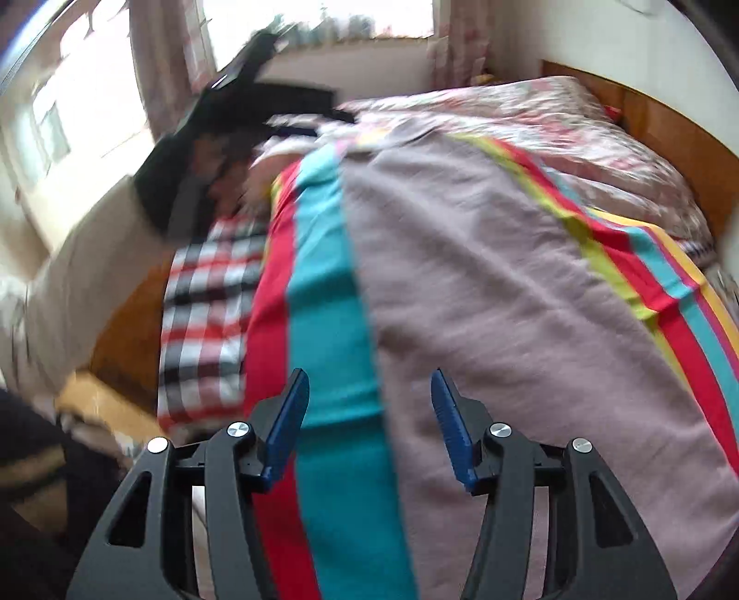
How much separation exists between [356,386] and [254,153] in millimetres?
214

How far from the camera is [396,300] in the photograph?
0.700 feet

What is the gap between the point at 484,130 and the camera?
0.89 m

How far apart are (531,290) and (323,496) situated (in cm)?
20.9

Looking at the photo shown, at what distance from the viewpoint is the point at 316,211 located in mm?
305

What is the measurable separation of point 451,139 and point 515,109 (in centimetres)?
124.1

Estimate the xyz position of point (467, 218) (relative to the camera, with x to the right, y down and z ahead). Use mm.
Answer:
(92, -84, 256)

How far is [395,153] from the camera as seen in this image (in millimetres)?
308

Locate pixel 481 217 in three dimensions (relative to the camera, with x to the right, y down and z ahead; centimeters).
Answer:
(10.7, -8.6, 25.5)

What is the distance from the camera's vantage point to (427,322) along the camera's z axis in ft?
0.65

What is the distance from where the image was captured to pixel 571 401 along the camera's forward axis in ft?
0.47

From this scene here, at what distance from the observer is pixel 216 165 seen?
0.616 ft

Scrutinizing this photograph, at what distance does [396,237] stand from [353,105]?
49.93 inches

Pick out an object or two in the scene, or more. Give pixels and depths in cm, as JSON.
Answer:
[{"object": "pants", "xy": [485, 286], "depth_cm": 21.1}, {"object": "checked sheet", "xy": [203, 314], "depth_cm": 46.0}]

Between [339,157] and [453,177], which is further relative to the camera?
[339,157]

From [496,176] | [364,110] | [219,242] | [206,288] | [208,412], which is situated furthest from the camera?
[364,110]

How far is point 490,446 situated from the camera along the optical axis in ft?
0.25
